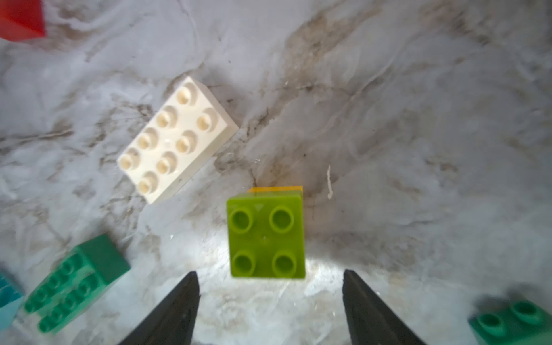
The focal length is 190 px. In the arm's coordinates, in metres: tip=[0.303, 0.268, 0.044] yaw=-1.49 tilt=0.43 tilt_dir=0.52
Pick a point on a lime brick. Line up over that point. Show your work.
Lime brick: pixel (265, 236)
Where the gripper would land: (281, 254)
Gap right in the picture ≈ 0.000 m
Gap up in the picture ≈ 0.028 m
Picture right, in the arm's axes = (cos(yaw), sin(yaw)) = (cos(-1.49), sin(-1.49)) = (0.081, -0.997)
Picture up, in the arm's axes = (-sin(yaw), cos(yaw)) = (0.997, 0.081)
Move = gap right × picture right + gap up × picture up = 0.000 × (0.081, -0.997) + 0.028 × (0.997, 0.081) = (0.028, 0.002) m
Goal = tip + move = (0.303, 0.268) + (0.028, 0.002) = (0.331, 0.270) m
Length of the move = √(0.028² + 0.002²) = 0.028 m
Lined up already (within 0.02 m)? 0.028 ≥ 0.02, so no
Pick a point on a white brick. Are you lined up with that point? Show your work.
White brick: pixel (176, 140)
Where the gripper would land: (281, 254)
Gap right in the picture ≈ -0.052 m
Gap up in the picture ≈ 0.064 m
Picture right, in the arm's axes = (cos(yaw), sin(yaw)) = (cos(-1.49), sin(-1.49)) = (0.081, -0.997)
Picture up, in the arm's axes = (-sin(yaw), cos(yaw)) = (0.997, 0.081)
Move = gap right × picture right + gap up × picture up = -0.052 × (0.081, -0.997) + 0.064 × (0.997, 0.081) = (0.060, 0.057) m
Goal = tip + move = (0.303, 0.268) + (0.060, 0.057) = (0.363, 0.325) m
Length of the move = √(0.060² + 0.057²) = 0.083 m
Lined up (within 0.02 m)? 0.083 ≥ 0.02, so no
